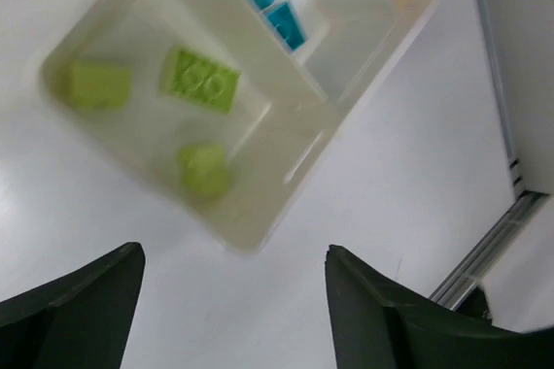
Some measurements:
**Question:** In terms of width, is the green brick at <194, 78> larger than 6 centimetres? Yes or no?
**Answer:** No

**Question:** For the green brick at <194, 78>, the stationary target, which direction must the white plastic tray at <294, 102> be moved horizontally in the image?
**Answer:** Left

